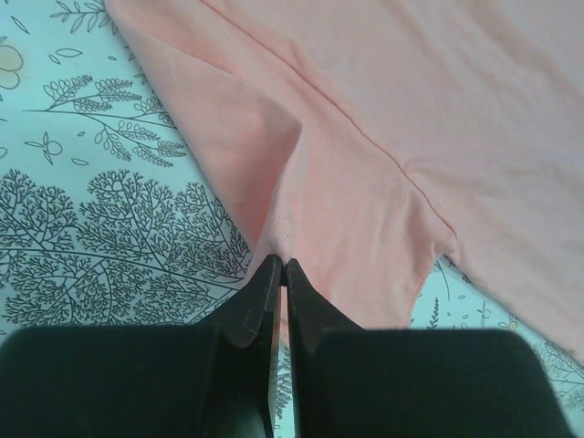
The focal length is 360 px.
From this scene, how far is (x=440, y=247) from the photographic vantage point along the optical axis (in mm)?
222

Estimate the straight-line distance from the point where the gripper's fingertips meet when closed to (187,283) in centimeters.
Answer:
5.4

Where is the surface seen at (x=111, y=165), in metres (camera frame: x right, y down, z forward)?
(-0.076, -0.025, 0.156)

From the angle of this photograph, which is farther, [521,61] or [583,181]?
[583,181]

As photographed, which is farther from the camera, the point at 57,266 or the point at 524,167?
the point at 524,167

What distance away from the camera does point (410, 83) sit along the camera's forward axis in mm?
204

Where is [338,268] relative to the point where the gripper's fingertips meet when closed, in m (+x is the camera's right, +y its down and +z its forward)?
(0.032, 0.008, 0.054)

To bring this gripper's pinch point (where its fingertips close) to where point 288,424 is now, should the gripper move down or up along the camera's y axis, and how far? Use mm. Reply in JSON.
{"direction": "down", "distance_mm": 96}

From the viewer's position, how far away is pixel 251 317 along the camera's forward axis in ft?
0.276

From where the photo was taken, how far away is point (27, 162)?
0.477 feet

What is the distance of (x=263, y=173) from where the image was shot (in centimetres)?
17.4

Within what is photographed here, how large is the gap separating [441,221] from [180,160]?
6.25 inches

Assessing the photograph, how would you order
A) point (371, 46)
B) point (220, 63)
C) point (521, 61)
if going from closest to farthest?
point (220, 63) < point (371, 46) < point (521, 61)

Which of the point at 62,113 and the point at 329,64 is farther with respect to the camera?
the point at 329,64

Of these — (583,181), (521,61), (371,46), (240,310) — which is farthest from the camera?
(583,181)

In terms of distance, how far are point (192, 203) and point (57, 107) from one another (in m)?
0.068

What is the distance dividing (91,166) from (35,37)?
0.054 m

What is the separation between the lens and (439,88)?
21.2cm

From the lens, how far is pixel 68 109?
0.486 feet

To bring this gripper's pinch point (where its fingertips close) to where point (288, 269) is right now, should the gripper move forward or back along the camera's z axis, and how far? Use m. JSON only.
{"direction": "back", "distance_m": 0.025}

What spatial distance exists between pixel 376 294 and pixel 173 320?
0.382 ft

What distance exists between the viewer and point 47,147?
147 millimetres

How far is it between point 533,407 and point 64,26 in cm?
18.5

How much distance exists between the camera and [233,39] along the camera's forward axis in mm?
167

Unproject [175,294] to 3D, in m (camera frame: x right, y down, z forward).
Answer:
(-0.053, 0.035, 0.173)

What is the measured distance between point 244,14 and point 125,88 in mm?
66

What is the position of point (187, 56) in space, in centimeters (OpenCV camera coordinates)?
(-4.2, -7.3, 15.5)
